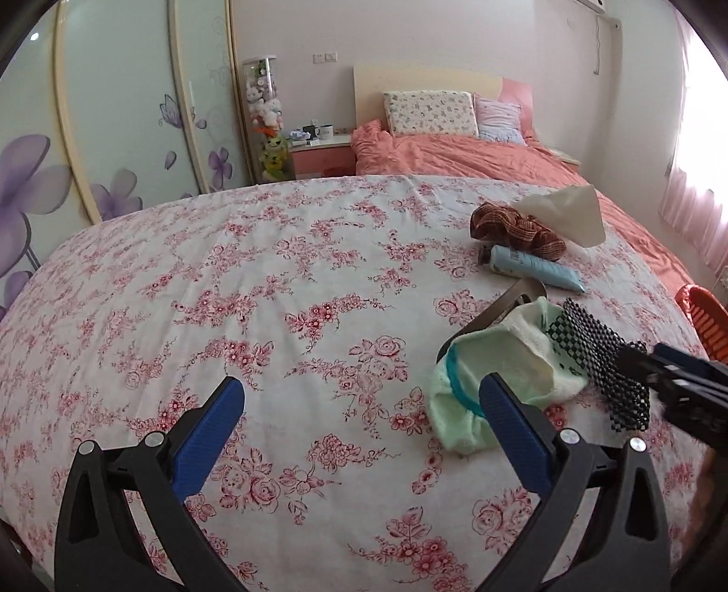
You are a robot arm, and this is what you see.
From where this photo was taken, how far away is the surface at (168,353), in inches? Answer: ~7.0 inches
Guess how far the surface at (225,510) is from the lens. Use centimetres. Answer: ~10.3 centimetres
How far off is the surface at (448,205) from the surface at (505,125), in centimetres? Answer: ~208.8 centimetres
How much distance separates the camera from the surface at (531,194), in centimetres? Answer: ~38.4 centimetres
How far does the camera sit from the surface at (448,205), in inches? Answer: ~13.2 inches
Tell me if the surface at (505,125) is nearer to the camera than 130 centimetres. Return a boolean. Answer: False
